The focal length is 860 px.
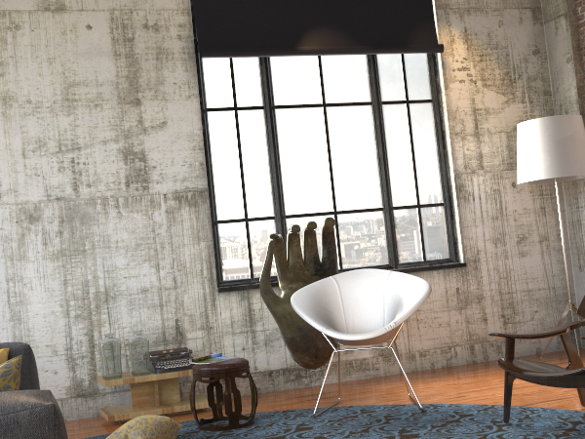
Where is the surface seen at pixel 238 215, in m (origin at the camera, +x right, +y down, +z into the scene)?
(-0.50, -0.04, 7.92)

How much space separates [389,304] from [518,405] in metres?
1.21

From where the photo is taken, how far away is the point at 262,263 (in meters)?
7.96

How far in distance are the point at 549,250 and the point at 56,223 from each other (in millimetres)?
4910

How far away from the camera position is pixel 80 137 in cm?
737

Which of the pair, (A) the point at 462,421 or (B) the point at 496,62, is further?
(B) the point at 496,62

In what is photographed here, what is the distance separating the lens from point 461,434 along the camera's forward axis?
530cm

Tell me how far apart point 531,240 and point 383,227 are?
159 cm

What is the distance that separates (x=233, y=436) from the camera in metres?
5.84

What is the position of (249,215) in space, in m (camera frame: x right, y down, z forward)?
(-0.40, -0.04, 7.96)

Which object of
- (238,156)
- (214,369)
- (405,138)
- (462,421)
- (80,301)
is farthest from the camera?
(405,138)

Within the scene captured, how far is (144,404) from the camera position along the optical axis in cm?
700

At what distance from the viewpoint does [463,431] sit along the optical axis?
17.6 ft

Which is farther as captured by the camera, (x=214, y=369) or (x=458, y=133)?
(x=458, y=133)

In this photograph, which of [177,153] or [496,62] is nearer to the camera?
[177,153]

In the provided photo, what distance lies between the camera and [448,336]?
27.7 feet

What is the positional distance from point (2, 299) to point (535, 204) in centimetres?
527

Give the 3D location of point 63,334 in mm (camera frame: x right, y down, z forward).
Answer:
(-1930, 968, 7187)

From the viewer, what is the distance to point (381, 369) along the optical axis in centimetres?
817

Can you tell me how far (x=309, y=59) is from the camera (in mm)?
8304

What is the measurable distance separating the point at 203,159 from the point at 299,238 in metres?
1.14

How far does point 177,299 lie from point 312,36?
278 centimetres

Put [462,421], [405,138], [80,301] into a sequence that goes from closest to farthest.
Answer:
[462,421] < [80,301] < [405,138]
